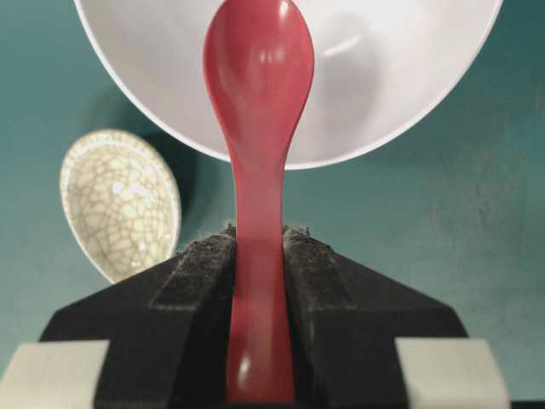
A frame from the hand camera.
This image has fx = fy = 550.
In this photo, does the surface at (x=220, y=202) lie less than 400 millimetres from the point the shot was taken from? yes
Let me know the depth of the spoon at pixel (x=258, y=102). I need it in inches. Roughly 6.6 inches.
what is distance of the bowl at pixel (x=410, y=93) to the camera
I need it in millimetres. 199 millimetres.
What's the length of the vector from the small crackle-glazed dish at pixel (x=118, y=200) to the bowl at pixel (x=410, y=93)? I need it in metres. Around 0.163 metres, point to point.
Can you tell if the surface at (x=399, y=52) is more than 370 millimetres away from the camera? no
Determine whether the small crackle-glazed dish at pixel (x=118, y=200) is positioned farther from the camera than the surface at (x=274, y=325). yes
